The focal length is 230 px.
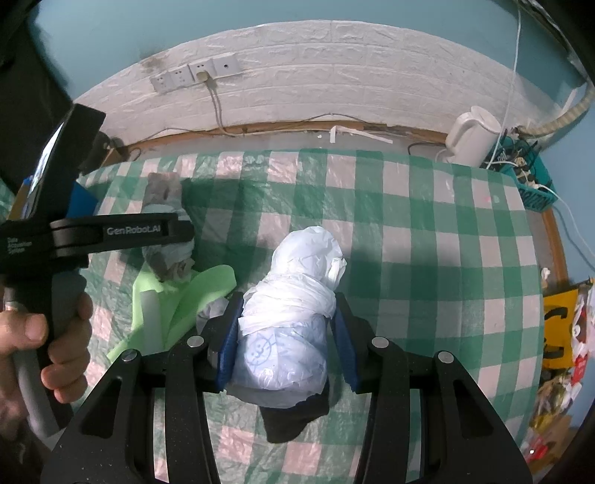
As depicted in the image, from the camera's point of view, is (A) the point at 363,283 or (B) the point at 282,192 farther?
(B) the point at 282,192

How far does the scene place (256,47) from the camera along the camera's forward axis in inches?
19.52

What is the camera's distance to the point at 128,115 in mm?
711

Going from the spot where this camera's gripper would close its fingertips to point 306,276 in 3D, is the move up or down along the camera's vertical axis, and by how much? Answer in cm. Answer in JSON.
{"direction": "up", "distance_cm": 2.0}

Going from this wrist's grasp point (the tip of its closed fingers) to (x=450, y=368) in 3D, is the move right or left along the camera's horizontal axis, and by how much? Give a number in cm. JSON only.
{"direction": "right", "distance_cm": 5.5}

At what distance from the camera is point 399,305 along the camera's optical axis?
18.5 cm

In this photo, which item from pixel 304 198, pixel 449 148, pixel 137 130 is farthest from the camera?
pixel 137 130

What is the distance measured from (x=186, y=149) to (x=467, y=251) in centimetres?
97.2

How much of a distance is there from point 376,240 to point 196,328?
0.189 m

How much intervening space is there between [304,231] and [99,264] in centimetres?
26.2

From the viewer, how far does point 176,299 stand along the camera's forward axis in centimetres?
20.2

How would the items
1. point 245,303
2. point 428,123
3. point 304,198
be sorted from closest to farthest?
point 245,303 < point 304,198 < point 428,123

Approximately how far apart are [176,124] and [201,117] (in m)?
0.134

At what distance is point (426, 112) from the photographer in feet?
2.013

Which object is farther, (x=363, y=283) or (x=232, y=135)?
(x=232, y=135)

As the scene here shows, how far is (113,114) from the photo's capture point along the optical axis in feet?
2.255

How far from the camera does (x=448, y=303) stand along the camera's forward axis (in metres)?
0.176

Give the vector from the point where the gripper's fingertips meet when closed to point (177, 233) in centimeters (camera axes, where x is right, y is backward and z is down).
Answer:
(-7.5, -1.1, -4.1)

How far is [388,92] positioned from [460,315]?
28.14 inches

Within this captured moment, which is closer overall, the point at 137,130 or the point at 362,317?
the point at 362,317

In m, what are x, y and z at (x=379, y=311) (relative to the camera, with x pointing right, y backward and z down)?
(0.082, -0.187, 0.063)

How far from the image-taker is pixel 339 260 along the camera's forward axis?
12.3 centimetres

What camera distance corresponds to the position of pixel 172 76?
57.1 cm

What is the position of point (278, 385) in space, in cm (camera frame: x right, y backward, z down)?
(-0.3, -7.2, 5.3)

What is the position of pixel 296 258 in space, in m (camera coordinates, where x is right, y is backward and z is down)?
(0.004, -0.113, 0.009)

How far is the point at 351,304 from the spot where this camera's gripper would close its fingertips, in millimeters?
87

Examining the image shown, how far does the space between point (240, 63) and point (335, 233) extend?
66.8 centimetres
